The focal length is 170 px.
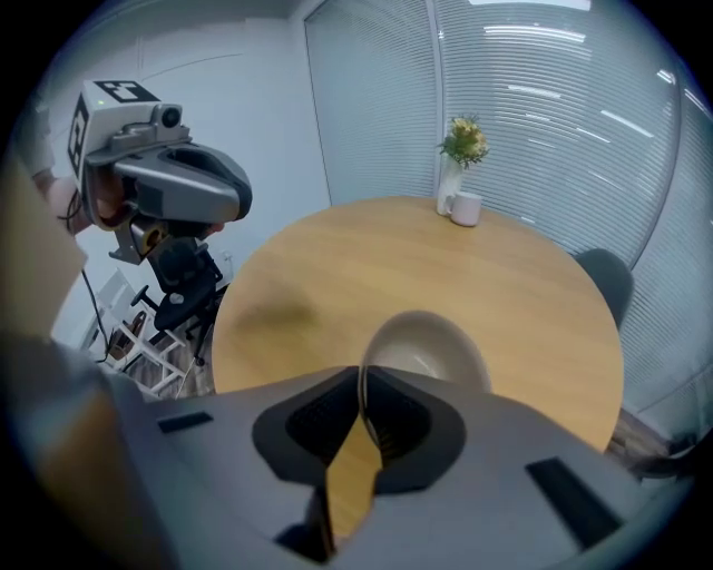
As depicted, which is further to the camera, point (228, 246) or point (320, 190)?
point (320, 190)

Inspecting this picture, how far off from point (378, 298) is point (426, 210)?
19.02 inches

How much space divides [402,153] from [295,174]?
0.99 metres

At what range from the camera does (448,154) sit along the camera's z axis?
0.41m

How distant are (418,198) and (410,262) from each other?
55.9 centimetres

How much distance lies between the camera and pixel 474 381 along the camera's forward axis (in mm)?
125

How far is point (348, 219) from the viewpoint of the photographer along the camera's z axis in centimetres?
55.0

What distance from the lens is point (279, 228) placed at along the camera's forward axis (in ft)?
4.98

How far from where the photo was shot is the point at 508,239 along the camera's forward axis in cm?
39.8

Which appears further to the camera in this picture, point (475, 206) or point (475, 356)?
point (475, 206)

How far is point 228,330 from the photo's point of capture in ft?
0.77

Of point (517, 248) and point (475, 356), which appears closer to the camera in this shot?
point (475, 356)

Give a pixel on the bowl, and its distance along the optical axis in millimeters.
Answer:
(435, 346), 143 millimeters

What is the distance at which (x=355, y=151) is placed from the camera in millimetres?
1052

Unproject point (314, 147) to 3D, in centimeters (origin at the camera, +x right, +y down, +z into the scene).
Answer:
(-44.4, -123.7, 125.0)

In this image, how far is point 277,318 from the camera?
0.25 m

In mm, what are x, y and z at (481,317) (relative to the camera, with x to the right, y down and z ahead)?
(177, 51, 221)

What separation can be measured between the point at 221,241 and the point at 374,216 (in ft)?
4.87
